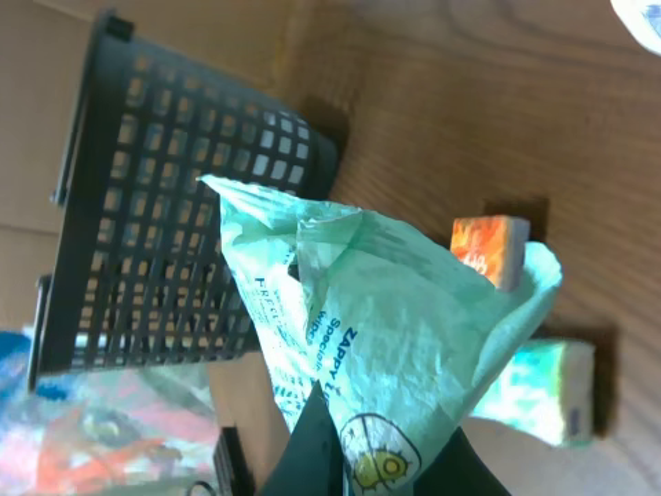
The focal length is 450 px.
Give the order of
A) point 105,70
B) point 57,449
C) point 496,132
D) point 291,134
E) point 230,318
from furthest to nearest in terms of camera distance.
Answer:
point 57,449 > point 230,318 > point 291,134 > point 105,70 > point 496,132

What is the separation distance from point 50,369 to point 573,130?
556mm

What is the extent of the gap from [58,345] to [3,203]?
464 mm

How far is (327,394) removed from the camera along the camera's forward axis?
7.0 cm

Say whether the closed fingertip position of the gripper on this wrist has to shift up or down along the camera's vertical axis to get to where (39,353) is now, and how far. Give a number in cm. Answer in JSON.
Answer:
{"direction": "down", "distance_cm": 7.6}

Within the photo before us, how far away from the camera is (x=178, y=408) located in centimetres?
109.5

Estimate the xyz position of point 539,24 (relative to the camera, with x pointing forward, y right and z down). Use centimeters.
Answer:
(30.6, 14.9, -16.0)

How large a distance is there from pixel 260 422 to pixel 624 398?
0.511 metres

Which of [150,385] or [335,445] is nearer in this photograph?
[335,445]

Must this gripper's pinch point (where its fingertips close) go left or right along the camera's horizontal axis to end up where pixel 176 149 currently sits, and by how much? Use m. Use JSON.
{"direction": "left", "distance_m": 0.159}

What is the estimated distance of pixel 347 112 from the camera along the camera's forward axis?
55.9cm

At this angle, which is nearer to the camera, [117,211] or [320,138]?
[117,211]

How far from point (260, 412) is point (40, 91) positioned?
2.112ft

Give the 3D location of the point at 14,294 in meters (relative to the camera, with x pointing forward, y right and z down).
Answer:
(0.876, -0.593, 0.087)

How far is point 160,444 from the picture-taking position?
1106mm

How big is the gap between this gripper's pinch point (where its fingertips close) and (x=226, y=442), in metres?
0.678

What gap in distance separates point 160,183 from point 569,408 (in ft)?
1.349

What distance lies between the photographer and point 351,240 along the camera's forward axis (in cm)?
7.9

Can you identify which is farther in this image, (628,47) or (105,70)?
(105,70)

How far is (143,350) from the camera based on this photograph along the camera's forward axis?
55.1 cm

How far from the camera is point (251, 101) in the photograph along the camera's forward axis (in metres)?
0.502

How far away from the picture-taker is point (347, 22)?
61.3cm

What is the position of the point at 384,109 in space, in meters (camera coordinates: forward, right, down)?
(0.479, 0.060, -0.150)

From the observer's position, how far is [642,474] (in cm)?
20.1

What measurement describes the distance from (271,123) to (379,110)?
12.0 centimetres

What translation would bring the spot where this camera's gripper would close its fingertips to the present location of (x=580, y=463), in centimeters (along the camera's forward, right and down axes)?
(13.3, 12.7, 8.0)

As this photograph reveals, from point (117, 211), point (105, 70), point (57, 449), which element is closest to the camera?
point (105, 70)
